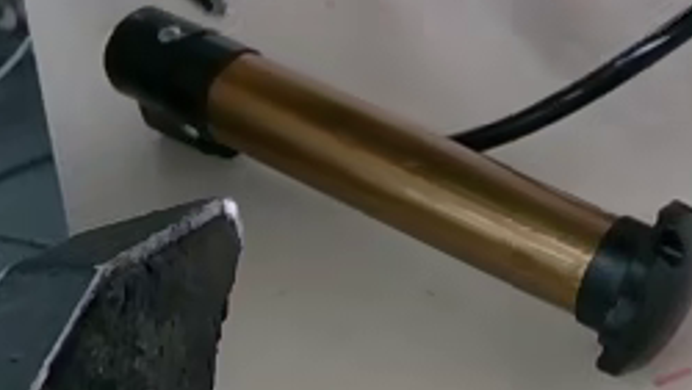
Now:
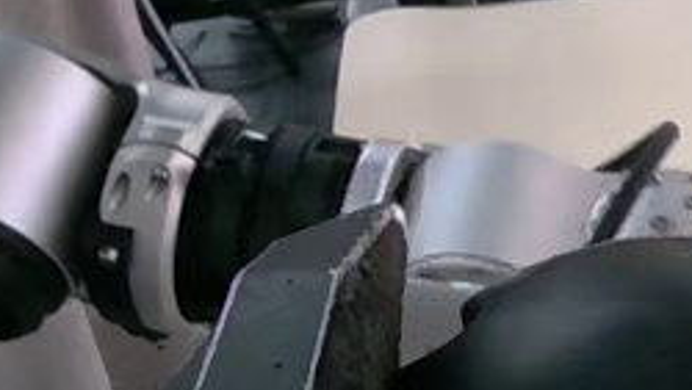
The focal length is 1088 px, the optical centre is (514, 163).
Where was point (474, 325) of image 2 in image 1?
on the gripper
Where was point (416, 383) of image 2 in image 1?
on the gripper
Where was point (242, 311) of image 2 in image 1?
on the gripper
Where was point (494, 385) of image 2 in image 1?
on the gripper
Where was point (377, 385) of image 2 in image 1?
on the gripper
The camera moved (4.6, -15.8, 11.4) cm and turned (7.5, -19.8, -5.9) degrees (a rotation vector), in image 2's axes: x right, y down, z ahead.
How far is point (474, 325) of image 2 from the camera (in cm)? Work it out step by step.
Match in image 1: it moves with the camera, so can't triangulate
Estimated depth ≈ 8.8 cm
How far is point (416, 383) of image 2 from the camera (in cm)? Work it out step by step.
Match in image 1: it moves with the camera, so can't triangulate
Estimated depth ≈ 8.6 cm
